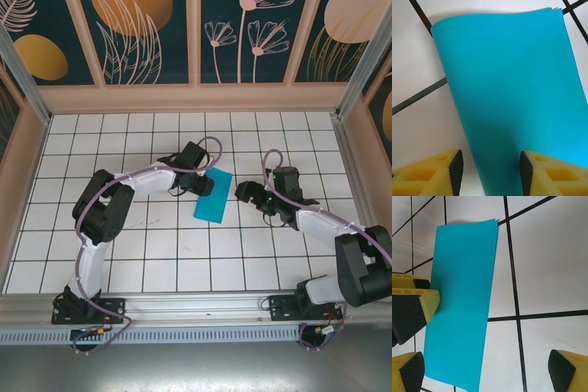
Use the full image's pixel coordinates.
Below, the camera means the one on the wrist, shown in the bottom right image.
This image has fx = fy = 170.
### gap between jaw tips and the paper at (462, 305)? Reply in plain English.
The paper at (462, 305) is located 5 in from the end effector's fingertips.

